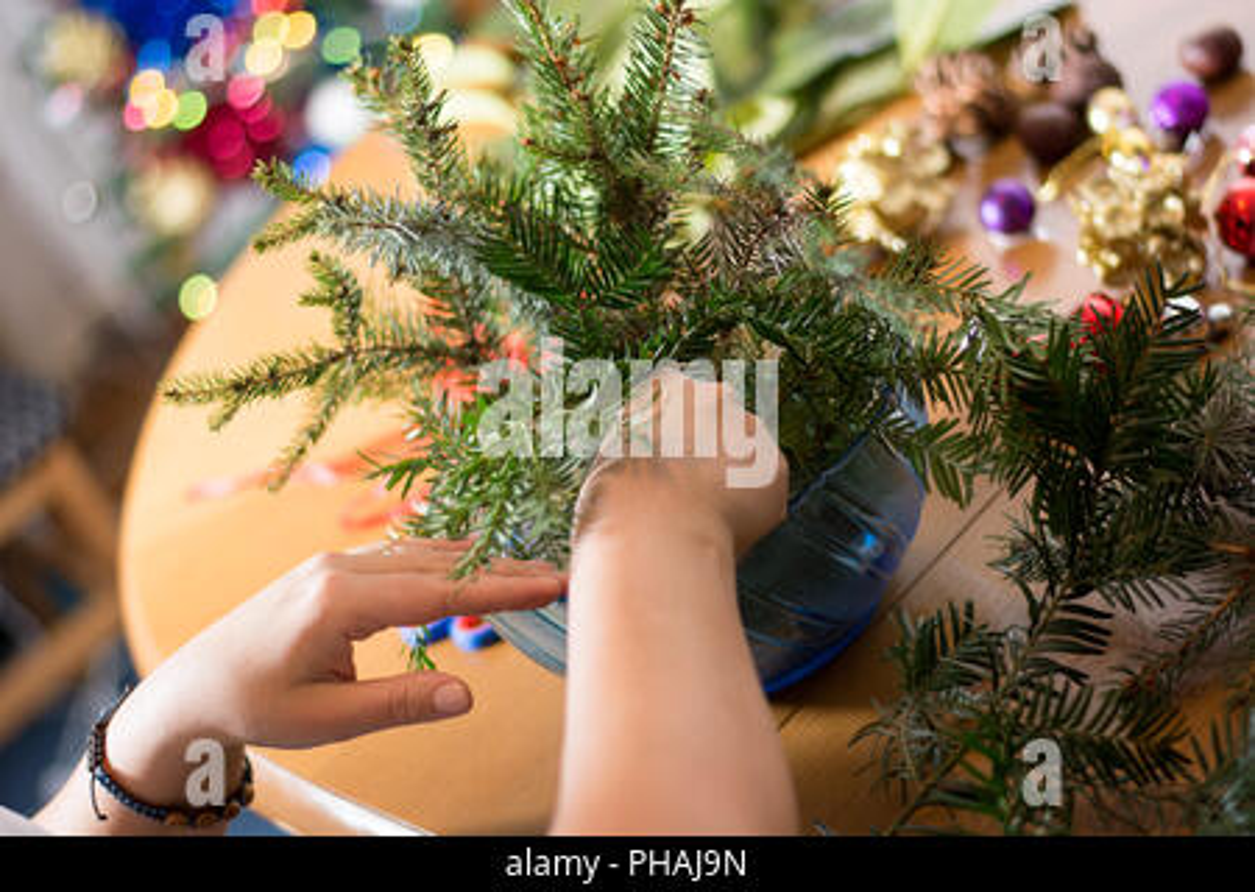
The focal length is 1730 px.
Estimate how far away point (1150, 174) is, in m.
0.841
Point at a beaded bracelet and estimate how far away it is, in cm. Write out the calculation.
Pixel: (146, 806)
Edges: (87, 756), (235, 815)
Size in pixels = √((235 − 87)² + (815 − 756)²) = 159 px
Physical size ≈ 6.7 cm
Depth = focal length × physical size / size in pixels = 1730 × 6.7 / 159 = 72.9 cm
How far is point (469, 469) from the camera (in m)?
0.640
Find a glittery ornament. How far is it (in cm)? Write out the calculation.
Pixel: (1139, 213)
Edges: (1119, 132), (1169, 277)
Size in pixels = √((1169 − 1119)² + (277 − 132)²) = 153 px
Physical size ≈ 7.5 cm
Depth = focal length × physical size / size in pixels = 1730 × 7.5 / 153 = 84.8 cm
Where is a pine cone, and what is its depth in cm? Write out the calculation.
Pixel: (966, 96)
Edges: (918, 71), (1010, 126)
Size in pixels = √((1010 − 918)² + (126 − 71)²) = 107 px
Physical size ≈ 6.0 cm
Depth = focal length × physical size / size in pixels = 1730 × 6.0 / 107 = 97.0 cm
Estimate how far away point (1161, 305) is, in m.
0.642
